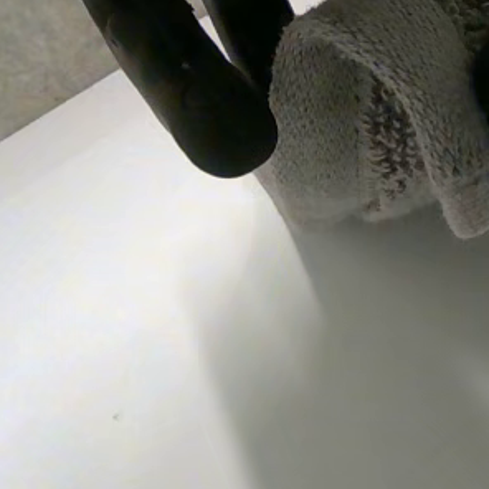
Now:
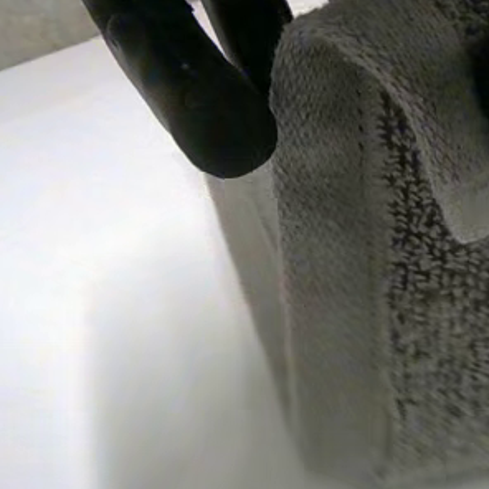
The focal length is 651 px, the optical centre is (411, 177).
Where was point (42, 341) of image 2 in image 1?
[68, 454]
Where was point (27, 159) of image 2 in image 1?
[39, 231]
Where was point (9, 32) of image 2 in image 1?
[10, 94]
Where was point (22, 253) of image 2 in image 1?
[40, 345]
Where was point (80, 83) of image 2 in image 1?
[86, 135]
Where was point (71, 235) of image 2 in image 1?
[89, 315]
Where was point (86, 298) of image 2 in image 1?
[111, 392]
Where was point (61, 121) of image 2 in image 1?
[71, 181]
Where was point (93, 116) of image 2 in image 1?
[101, 170]
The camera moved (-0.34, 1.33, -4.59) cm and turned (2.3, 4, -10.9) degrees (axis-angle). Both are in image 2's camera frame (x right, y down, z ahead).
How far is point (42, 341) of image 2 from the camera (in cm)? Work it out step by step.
Same point in image 1: (68, 454)
Lens distortion: small
Corrected for the turn = (68, 454) rotated by (-2.3, -4, 10.9) degrees = (-51, 419)
Parallax in x = -51 - 42 = -93 px
Pixels from centre = -51 - 411 = -462 px
Depth = (focal length · move right - pixels from centre · move ahead) / parallax = (651 · (-0.34) - (-462) · (-4.59)) / (-93) = (-221.34 - 2120.58) / (-93) = -2341.92 / (-93) = 25.2 cm
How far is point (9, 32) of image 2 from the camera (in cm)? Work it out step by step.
Same point in image 1: (10, 94)
Lens distortion: too large to triangulate
Depth by eye ≈ 59.1 cm
